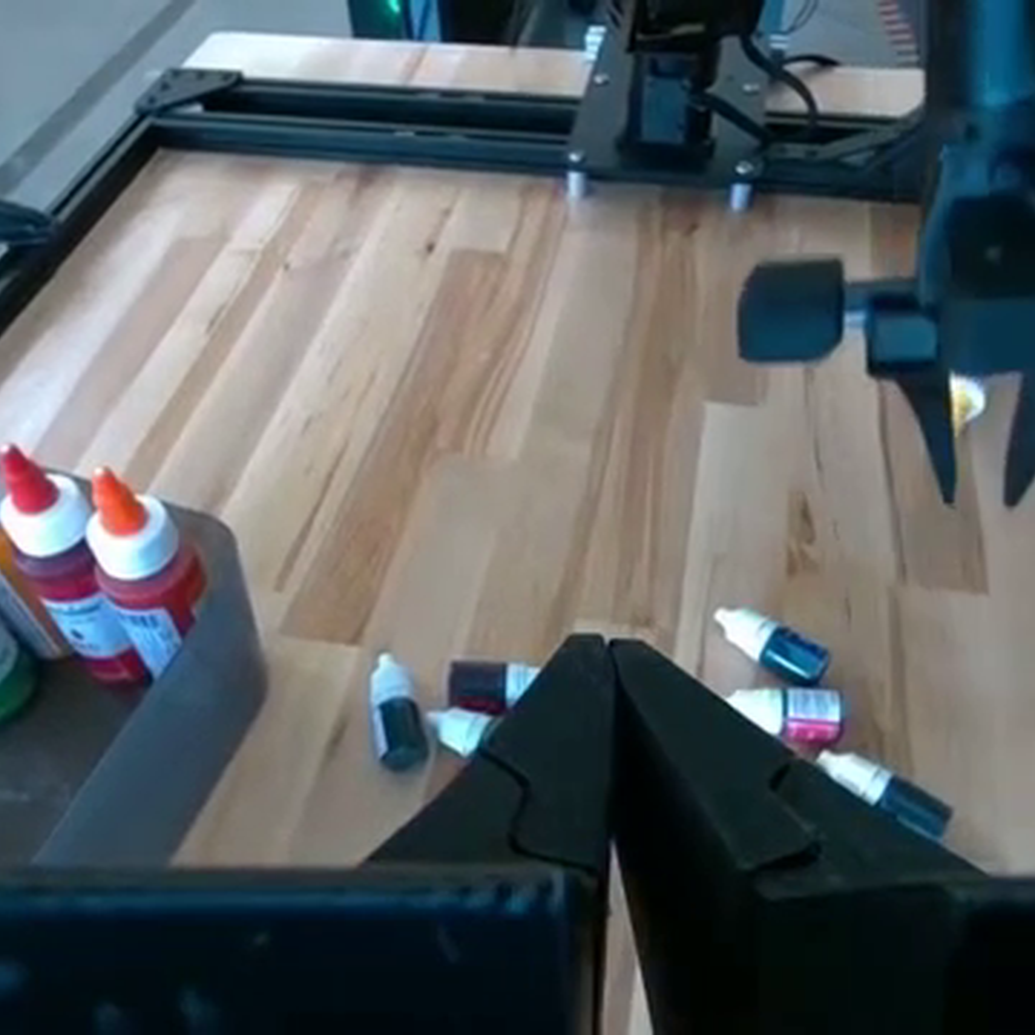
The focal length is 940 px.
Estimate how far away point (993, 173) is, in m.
0.303
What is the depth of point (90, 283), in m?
0.571
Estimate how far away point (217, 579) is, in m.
0.335
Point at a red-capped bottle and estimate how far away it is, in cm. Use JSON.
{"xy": [156, 579], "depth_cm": 32.2}
